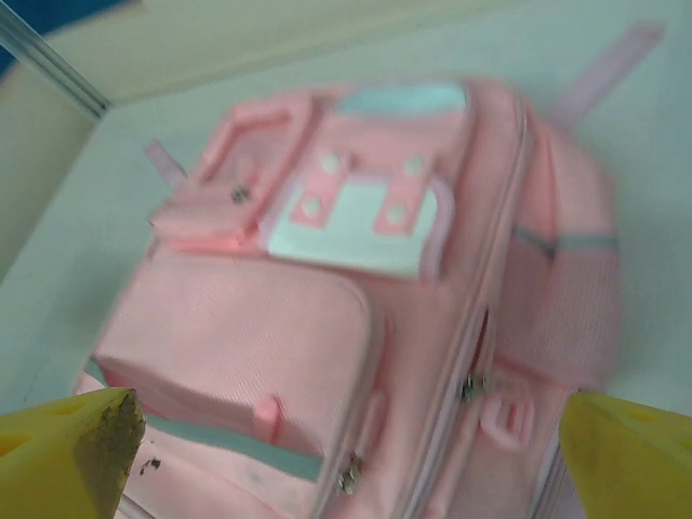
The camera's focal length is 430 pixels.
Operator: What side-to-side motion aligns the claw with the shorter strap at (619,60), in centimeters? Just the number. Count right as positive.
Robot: 24.3
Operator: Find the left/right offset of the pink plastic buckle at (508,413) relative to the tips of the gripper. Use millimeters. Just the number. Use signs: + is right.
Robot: 80
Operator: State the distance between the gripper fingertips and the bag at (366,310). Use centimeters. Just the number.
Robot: 11.3
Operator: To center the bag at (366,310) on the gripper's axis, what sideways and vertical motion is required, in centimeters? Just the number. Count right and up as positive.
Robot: (0.8, -4.3)
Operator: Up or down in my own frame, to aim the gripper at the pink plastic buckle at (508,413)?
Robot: down
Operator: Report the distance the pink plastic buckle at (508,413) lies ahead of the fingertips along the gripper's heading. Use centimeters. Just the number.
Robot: 8.6
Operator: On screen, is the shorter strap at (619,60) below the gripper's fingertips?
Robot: no
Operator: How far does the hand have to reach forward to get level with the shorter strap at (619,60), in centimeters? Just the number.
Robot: 35.3
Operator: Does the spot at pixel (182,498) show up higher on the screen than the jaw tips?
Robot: no
